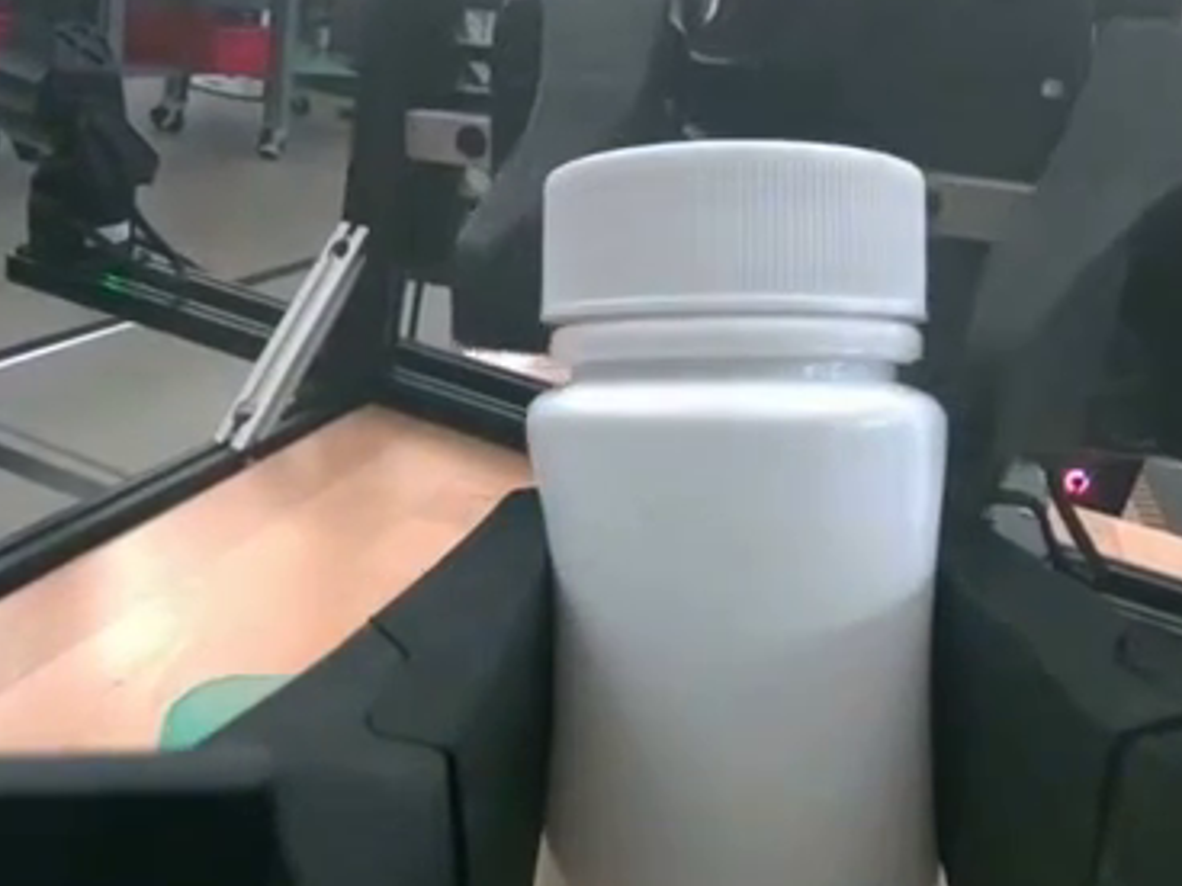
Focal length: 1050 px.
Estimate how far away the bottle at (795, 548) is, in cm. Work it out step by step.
True span ≈ 3.2 cm
Endpoints: (550, 548), (936, 548)
Apparent span = 936 − 550 = 386 px
Distance = focal length × true span ÷ apparent span = 1050 × 3.2 ÷ 386 = 8.7 cm
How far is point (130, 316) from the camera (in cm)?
70.2
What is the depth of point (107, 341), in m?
2.645
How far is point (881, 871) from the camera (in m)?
0.084
